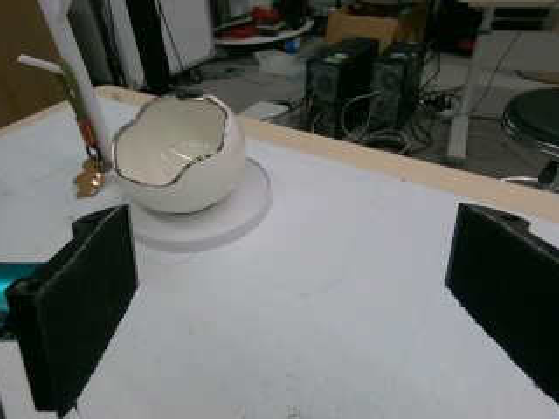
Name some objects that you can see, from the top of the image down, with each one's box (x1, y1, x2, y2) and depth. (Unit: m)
cardboard box: [325, 0, 431, 51]; 2.425 m
black computer tower: [306, 37, 379, 138]; 1.576 m
black computer tower: [370, 40, 426, 131]; 1.571 m
white ceramic bowl: [112, 91, 246, 213]; 0.426 m
round white plate: [126, 159, 271, 253]; 0.392 m

